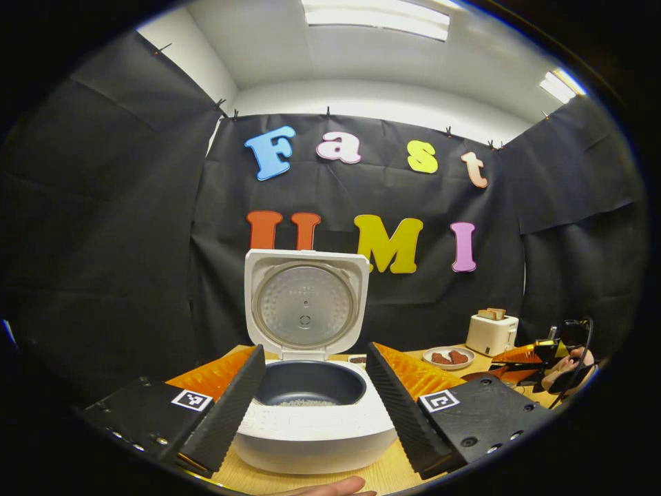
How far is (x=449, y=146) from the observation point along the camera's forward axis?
3.455 feet

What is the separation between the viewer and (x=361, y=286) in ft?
1.382

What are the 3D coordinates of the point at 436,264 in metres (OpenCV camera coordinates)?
(0.507, 0.086, 0.967)

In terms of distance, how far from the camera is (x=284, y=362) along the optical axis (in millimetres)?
363

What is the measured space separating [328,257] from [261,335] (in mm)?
225

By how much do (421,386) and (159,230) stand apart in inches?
36.48

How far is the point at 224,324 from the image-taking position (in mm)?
839

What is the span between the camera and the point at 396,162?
0.997 metres

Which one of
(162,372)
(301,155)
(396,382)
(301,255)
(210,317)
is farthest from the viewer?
(301,155)

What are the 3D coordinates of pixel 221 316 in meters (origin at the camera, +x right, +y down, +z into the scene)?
(-0.480, 0.343, 0.843)

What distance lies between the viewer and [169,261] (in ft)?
2.327

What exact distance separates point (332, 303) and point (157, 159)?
879 mm

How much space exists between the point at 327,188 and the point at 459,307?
0.940 metres

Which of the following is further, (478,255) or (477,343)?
(478,255)

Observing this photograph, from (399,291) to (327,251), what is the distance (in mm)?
385

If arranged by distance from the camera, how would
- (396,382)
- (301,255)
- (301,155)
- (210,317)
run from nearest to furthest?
(396,382)
(301,255)
(210,317)
(301,155)

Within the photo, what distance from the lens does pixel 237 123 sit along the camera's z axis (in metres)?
0.974

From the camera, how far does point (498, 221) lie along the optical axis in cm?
98.4

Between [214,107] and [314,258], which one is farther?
[214,107]

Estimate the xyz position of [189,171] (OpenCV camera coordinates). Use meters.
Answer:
(-0.635, -0.398, 0.787)

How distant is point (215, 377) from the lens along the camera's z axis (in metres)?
0.086

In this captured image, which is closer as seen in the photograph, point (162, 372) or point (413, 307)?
point (162, 372)

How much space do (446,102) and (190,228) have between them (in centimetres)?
206.4
